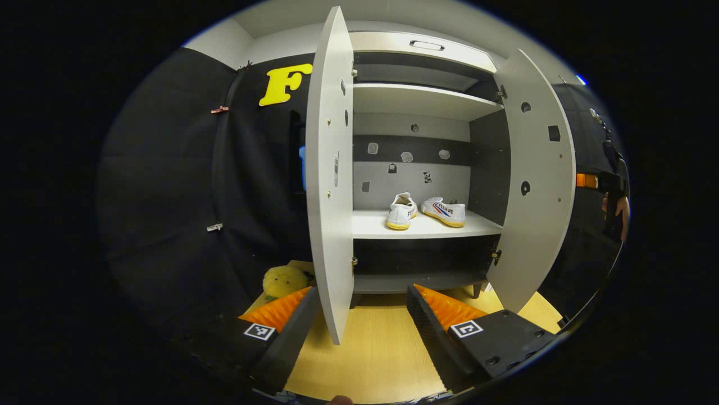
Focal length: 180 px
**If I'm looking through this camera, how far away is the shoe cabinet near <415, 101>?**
Maybe 48.6 cm.

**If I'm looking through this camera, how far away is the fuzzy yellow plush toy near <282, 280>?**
Maybe 54.8 cm.

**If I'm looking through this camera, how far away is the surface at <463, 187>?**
Maybe 66.9 cm.

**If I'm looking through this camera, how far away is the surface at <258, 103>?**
Maybe 69.8 cm.

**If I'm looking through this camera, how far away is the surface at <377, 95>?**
Maybe 46.3 cm.

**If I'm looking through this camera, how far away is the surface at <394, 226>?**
Maybe 46.9 cm.

